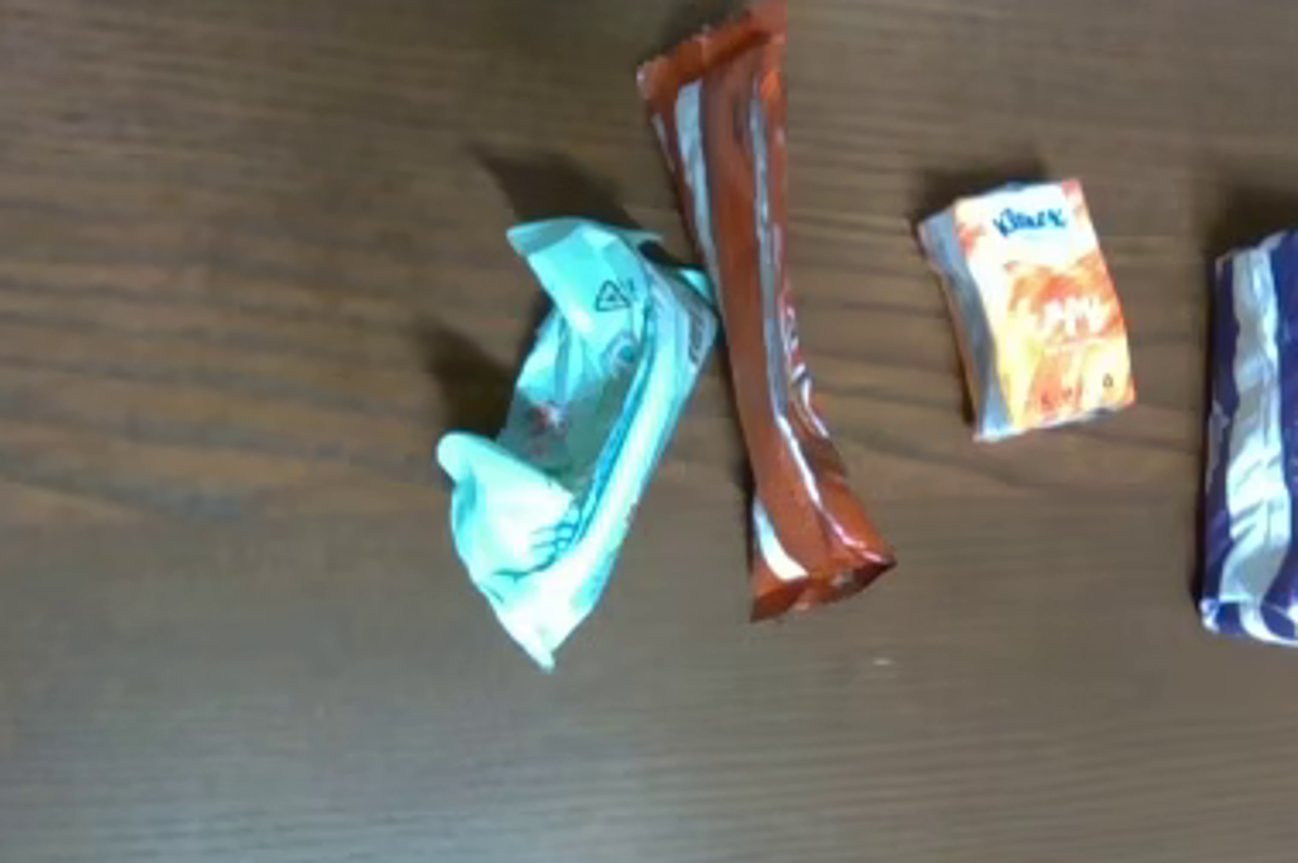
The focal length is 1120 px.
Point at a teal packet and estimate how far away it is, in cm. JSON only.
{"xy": [553, 481], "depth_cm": 28.0}
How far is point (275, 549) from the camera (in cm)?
31.0
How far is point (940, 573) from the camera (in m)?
0.365
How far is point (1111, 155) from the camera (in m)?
0.385
